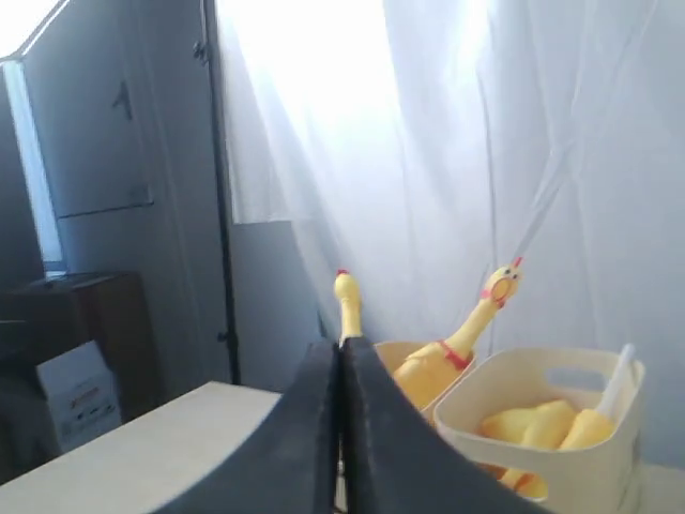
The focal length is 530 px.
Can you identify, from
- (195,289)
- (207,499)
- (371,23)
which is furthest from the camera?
(195,289)

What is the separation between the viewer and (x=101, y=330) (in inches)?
84.07

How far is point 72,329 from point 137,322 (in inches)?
10.04

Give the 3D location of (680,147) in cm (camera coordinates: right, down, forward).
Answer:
(43.2, -11.1, 67.8)

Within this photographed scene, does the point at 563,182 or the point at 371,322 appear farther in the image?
the point at 371,322

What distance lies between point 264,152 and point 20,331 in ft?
5.445

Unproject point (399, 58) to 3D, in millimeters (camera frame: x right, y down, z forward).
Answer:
(102, -306, 919)

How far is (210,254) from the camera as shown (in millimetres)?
1853

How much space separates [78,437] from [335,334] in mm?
1186

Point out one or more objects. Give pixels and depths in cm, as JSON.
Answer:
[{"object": "white tube", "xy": [620, 375], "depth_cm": 61.9}, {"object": "cardboard box", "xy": [70, 396], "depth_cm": 185.5}]

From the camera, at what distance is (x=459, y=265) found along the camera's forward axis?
0.932 metres

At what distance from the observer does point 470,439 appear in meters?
0.505

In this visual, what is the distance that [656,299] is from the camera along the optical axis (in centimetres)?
73.9

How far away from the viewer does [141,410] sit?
7.256 ft

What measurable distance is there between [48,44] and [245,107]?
155.2 cm

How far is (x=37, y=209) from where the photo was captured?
102.05 inches

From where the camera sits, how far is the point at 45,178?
2655 millimetres

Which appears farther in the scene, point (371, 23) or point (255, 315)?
point (255, 315)
